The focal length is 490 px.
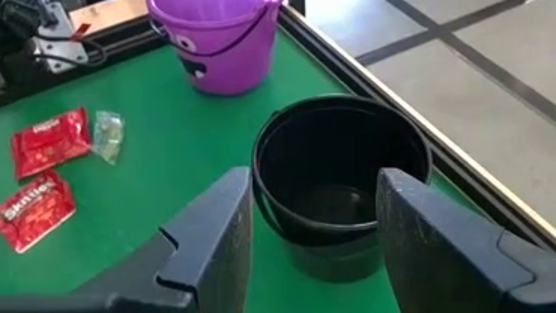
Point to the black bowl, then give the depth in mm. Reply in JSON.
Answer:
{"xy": [335, 184], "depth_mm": 514}

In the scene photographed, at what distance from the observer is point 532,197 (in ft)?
4.892

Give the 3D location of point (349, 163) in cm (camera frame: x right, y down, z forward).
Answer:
(7.2, 0.6, 49.9)

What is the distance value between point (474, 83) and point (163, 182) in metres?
1.611

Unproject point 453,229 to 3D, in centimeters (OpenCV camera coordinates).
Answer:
(2.7, 1.1, 7.7)

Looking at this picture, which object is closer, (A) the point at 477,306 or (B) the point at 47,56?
(A) the point at 477,306

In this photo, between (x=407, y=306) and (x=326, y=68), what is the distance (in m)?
0.588

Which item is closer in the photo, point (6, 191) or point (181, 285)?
point (181, 285)

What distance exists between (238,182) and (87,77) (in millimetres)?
643

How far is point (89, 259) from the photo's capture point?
1.599ft

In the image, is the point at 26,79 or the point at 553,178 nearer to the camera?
the point at 26,79

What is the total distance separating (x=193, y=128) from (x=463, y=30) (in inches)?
71.89

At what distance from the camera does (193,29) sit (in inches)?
20.46

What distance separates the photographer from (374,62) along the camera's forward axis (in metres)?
1.978

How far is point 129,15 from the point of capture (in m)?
0.759

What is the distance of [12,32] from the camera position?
1.952 feet

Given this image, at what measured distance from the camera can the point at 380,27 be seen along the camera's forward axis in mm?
2147

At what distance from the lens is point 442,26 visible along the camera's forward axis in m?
2.129
